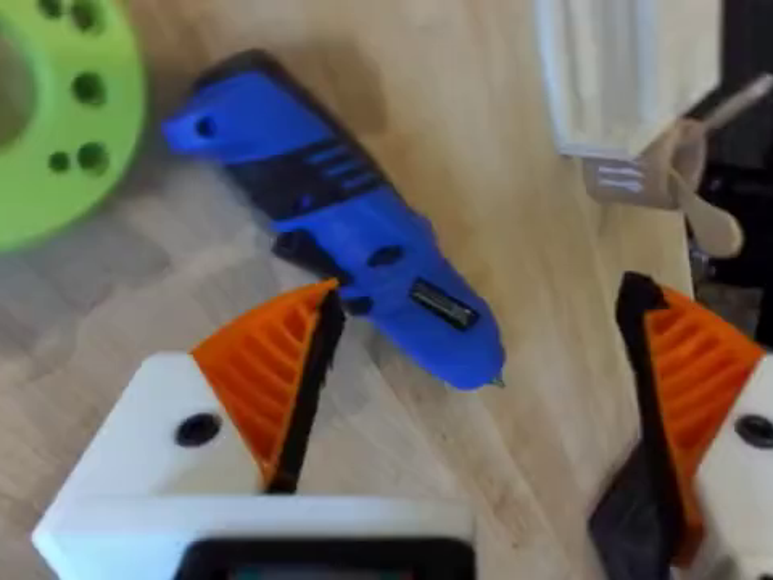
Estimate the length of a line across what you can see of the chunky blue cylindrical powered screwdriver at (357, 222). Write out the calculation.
True size ~ 4.6 cm
Edge pixels: (310, 269), (393, 187)
Size in pixels = sqrt((393 - 310)**2 + (269 - 187)**2) = 117 px
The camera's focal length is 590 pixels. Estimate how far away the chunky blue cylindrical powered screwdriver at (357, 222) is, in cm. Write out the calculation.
Distance = focal length * true size / size in pixels = 590 * 4.6 / 117 = 23.2 cm
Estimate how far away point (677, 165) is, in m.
0.388
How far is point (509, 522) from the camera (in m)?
0.437
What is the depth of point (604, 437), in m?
0.525
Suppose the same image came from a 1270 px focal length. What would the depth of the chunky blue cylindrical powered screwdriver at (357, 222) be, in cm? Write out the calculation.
Distance = focal length * true size / size in pixels = 1270 * 4.6 / 117 = 49.9 cm
